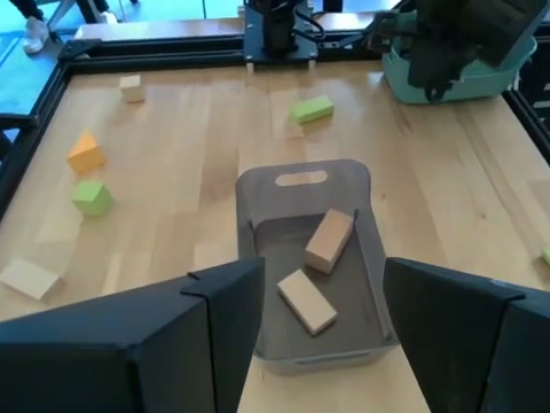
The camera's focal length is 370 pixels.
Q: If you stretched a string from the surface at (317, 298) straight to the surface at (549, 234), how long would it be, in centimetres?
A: 29.3 centimetres
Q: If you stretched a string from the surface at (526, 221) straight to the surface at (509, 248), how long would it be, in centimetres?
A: 5.0 centimetres
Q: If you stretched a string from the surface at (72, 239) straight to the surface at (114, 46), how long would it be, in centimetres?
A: 41.6 centimetres
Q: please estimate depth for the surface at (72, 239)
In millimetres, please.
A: 454 millimetres
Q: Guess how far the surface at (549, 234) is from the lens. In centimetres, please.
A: 41.9 centimetres
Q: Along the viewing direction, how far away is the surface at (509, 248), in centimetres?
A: 41.2 centimetres
